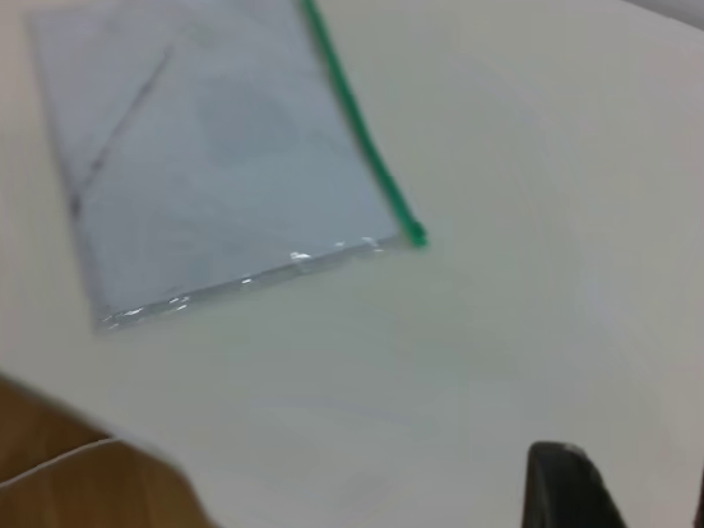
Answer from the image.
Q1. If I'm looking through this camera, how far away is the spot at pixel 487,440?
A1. about 0.491 m

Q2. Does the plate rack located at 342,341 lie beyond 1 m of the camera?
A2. not in the image

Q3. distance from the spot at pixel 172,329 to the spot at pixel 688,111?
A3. about 0.465 m

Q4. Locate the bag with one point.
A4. 216,151

